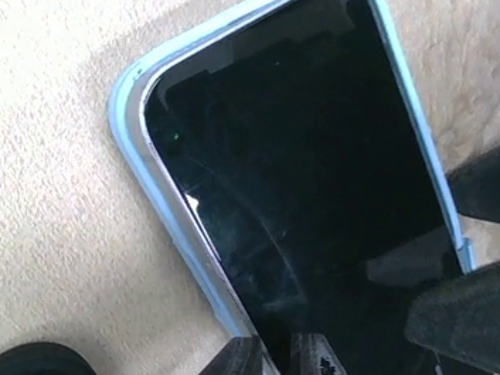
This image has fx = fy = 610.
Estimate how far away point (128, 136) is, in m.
0.136
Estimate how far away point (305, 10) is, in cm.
14.4
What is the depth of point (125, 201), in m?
0.143
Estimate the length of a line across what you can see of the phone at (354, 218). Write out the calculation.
Real span ~ 7.5 cm
Endpoints: (206, 293), (442, 175)
Span in pixels = sqrt((442 - 206)**2 + (293 - 175)**2) = 264 px
